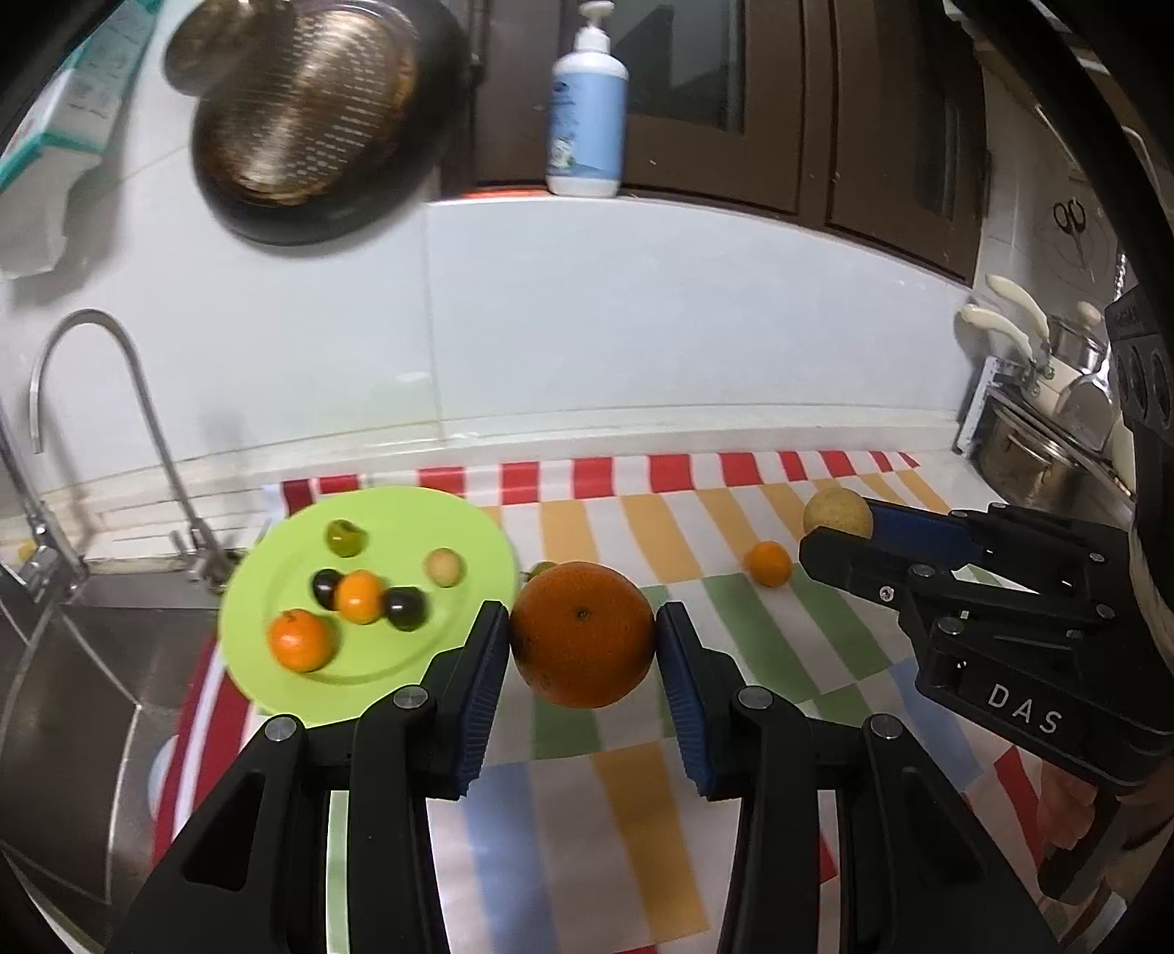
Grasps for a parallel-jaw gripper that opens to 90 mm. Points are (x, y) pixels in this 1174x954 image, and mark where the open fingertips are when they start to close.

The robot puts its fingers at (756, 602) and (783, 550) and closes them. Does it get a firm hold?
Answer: Yes

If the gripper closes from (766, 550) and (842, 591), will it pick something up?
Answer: No

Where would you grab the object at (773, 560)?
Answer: [[728, 550], [805, 597]]

